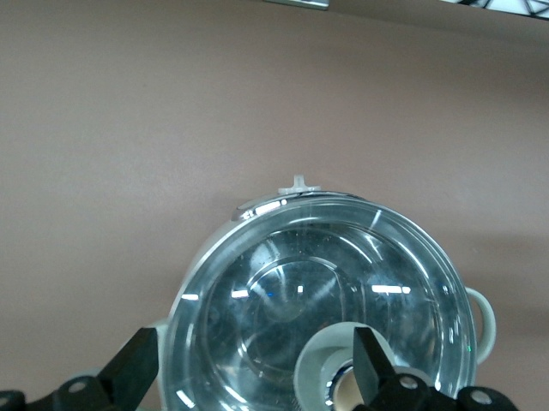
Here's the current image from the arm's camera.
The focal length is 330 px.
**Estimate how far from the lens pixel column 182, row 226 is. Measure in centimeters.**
It's roughly 36.0 centimeters from the lens.

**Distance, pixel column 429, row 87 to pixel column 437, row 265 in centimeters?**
I get 27.1 centimeters.

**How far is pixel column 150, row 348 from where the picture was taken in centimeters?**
14.3 centimeters or so.

